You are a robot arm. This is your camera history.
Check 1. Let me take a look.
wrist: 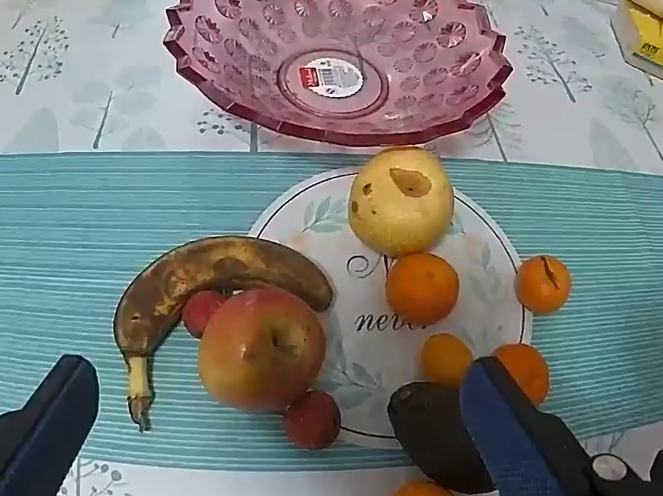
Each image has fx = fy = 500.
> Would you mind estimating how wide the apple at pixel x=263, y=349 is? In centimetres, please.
6.4 cm
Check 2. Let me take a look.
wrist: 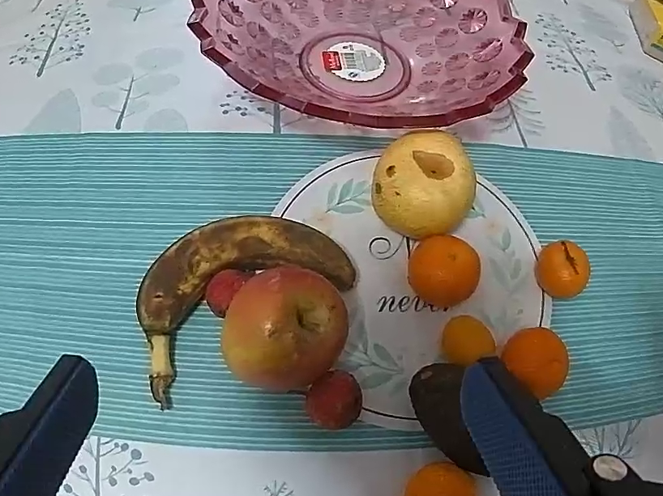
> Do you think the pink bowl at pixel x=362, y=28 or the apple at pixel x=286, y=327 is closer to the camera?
the apple
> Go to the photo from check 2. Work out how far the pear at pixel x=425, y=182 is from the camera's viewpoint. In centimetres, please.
28.9 cm
